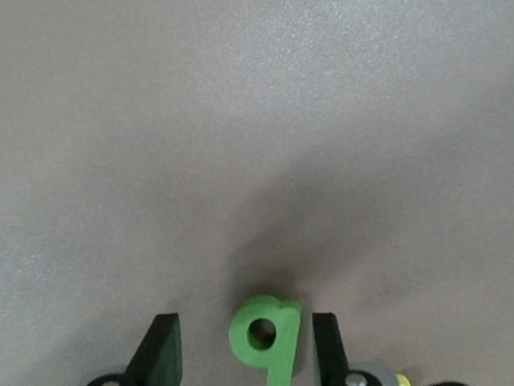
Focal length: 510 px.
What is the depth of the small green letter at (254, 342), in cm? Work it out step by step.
True span ≈ 2.4 cm
Edge pixels: (229, 338), (296, 349)
Span in the image = √((296 − 229)² + (349 − 338)²) = 68 px
Distance = focal length × true span ÷ span in the image = 510 × 2.4 ÷ 68 = 18.0 cm
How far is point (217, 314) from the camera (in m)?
0.185
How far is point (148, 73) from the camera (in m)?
0.177
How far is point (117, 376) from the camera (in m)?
0.118
